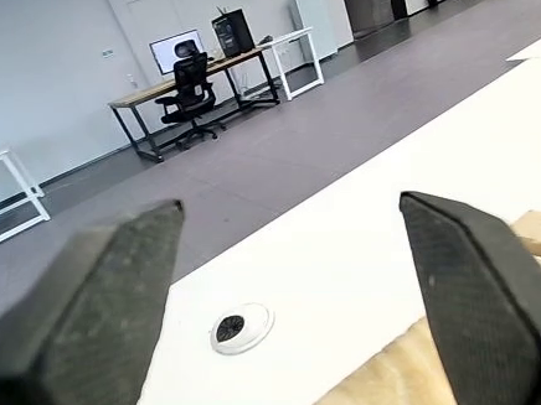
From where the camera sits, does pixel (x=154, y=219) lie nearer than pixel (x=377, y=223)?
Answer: Yes.
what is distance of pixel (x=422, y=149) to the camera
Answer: 0.544 m.
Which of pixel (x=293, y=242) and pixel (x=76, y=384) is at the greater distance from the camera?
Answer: Pixel (x=293, y=242).
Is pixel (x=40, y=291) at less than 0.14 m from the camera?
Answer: Yes.
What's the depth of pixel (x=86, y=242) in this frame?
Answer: 0.067 m.
